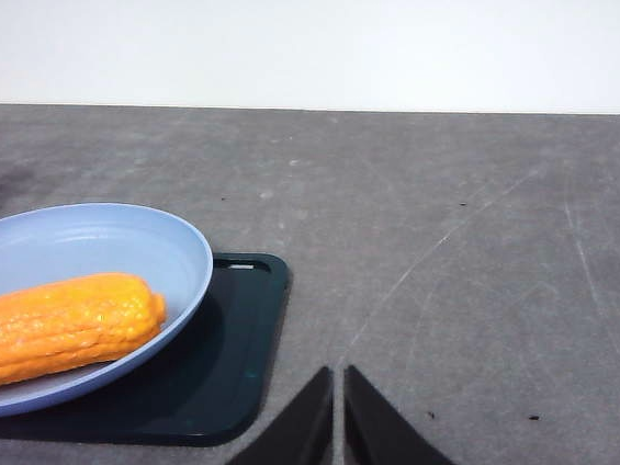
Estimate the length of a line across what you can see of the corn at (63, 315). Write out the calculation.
Physical size ≈ 4.7 cm
Endpoints: (56, 282), (76, 368)
Size in pixels = √((76 - 56)² + (368 - 282)²) = 88 px
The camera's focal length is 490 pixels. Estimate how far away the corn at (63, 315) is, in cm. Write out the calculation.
Depth = focal length · physical size / size in pixels = 490 · 4.7 / 88 = 26.2 cm
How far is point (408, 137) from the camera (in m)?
0.612
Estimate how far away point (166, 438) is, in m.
0.239
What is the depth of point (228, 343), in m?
0.297
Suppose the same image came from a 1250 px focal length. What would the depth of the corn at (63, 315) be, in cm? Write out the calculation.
Depth = focal length · physical size / size in pixels = 1250 · 4.7 / 88 = 66.8 cm
